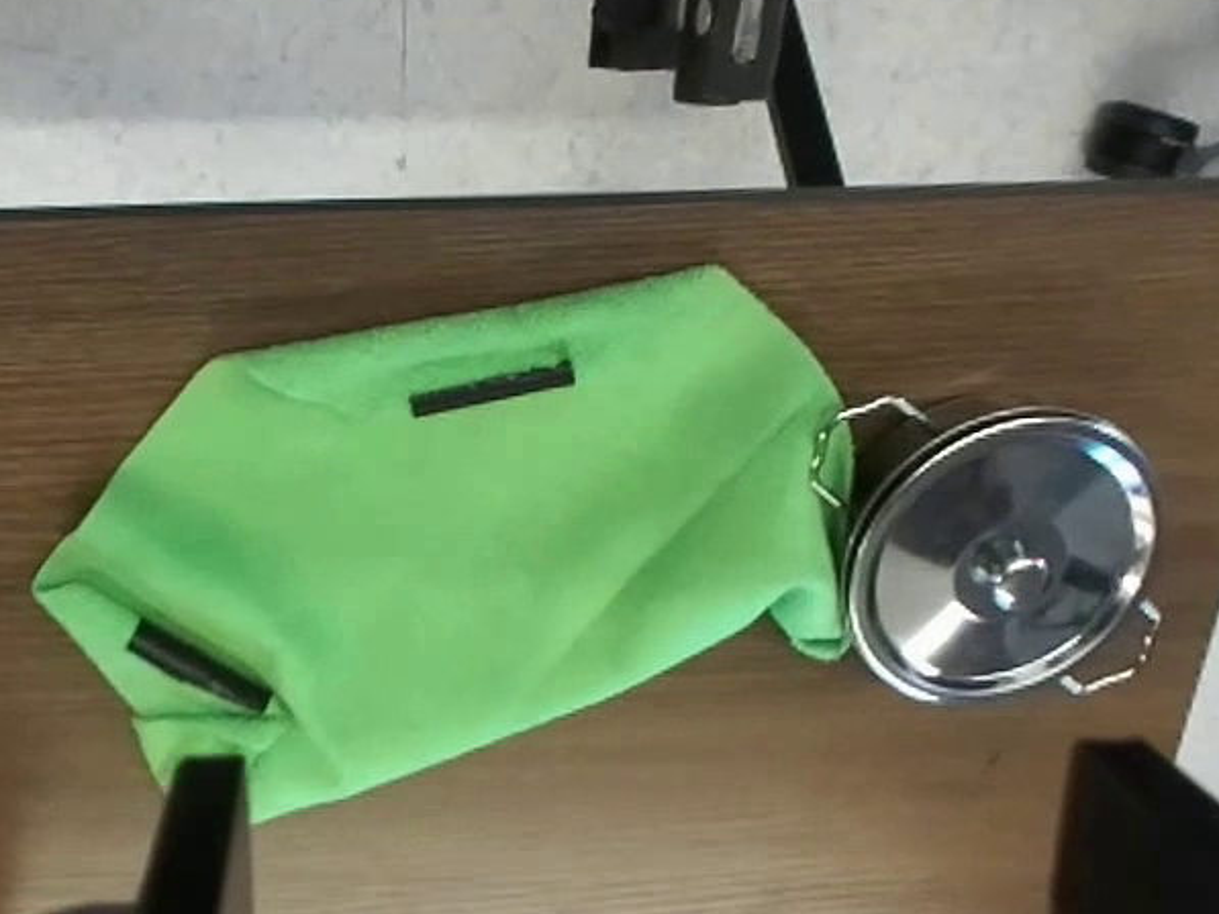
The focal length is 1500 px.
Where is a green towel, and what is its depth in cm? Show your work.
Pixel: (448, 539)
Opposite edges: (71, 638), (846, 417)
Span in pixels = √((846 − 71)² + (638 − 417)²) = 806 px
Physical span ≈ 24.7 cm
Depth = focal length × physical span ÷ span in pixels = 1500 × 24.7 ÷ 806 = 46.0 cm
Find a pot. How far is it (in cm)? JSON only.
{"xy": [1001, 557], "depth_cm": 44.0}
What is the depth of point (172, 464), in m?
0.457
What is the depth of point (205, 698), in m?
0.481
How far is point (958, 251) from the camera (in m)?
0.439
